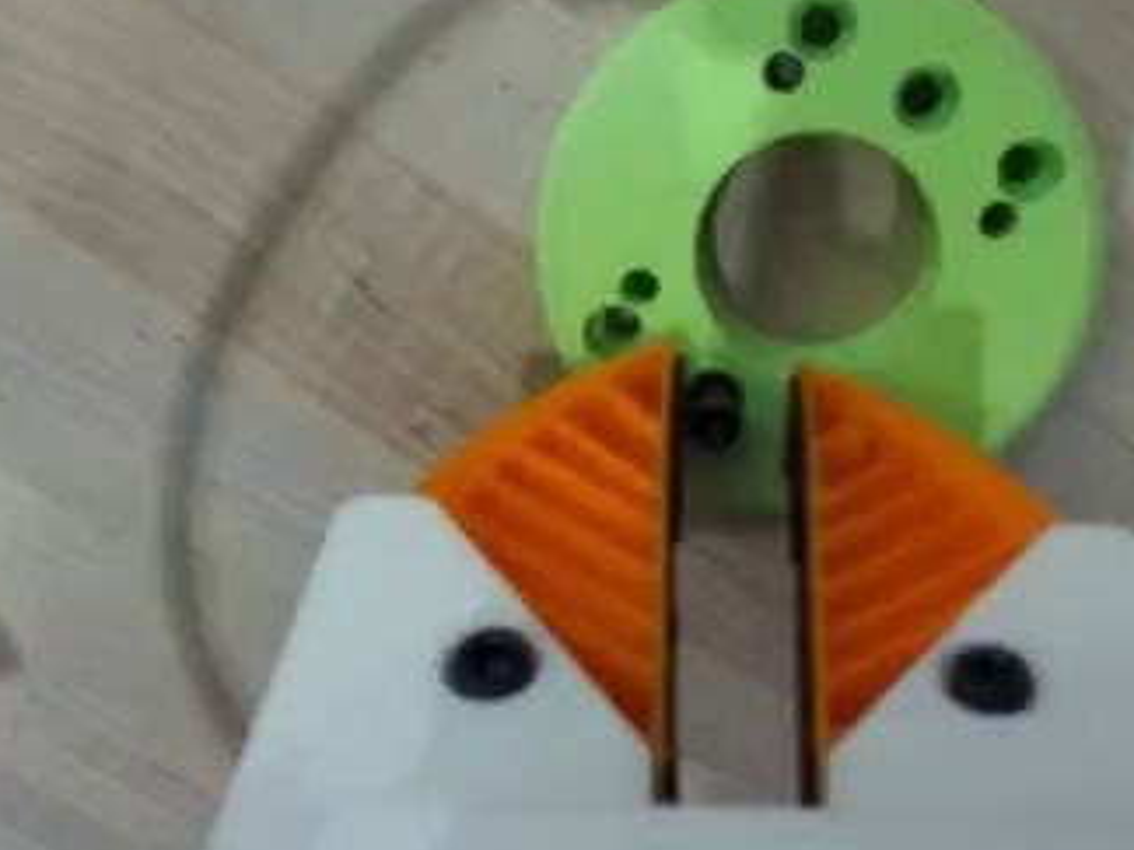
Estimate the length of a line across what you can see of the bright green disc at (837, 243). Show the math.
Real size ≈ 8.5 cm
Opposite edges: (624, 35), (1023, 424)
Size in the image = sqrt((1023 - 624)^2 + (424 - 35)^2) = 557 px
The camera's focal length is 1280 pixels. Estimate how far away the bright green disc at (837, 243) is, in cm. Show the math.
Distance = focal length * real size / size in the image = 1280 * 8.5 / 557 = 19.5 cm
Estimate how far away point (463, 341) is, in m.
0.224
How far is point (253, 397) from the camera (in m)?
0.229
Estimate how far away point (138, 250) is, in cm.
22.3
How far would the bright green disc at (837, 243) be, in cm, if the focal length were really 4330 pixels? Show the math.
Distance = focal length * real size / size in the image = 4330 * 8.5 / 557 = 66.1 cm
